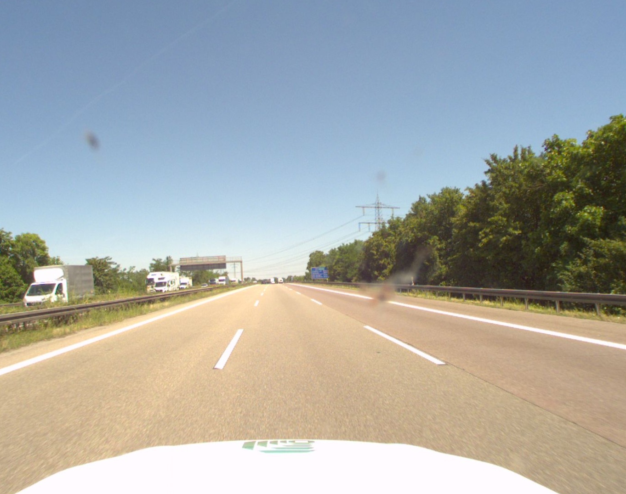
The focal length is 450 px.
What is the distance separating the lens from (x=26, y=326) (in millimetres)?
12687

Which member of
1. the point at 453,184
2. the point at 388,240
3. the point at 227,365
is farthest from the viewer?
the point at 388,240

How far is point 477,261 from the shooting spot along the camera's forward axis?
30.6 m

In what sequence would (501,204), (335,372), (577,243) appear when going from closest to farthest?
(335,372) → (577,243) → (501,204)

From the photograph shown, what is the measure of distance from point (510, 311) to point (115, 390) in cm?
1520

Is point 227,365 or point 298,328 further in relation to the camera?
point 298,328

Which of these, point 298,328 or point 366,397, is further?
point 298,328

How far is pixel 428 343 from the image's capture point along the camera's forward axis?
9.77m

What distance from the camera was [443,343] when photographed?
9.76 meters

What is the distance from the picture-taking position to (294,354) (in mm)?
8736

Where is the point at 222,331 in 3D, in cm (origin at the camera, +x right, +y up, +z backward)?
(-271, -247, -1290)

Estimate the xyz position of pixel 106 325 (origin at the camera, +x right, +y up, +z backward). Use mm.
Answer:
(-7689, -2885, -15816)

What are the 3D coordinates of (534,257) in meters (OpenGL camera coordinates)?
(11.60, -0.63, -24.82)

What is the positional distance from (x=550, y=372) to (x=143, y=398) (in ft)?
19.0

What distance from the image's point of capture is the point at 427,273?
4064cm

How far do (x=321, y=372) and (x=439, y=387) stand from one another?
71.4 inches

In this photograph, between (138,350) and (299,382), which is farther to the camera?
(138,350)

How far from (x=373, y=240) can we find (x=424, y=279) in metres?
19.1

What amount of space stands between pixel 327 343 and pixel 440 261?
31166 millimetres

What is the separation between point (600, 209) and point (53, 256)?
213ft

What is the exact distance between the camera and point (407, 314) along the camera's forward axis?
17.2 meters

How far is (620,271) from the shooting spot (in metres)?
18.4

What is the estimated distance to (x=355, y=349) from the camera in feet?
30.2
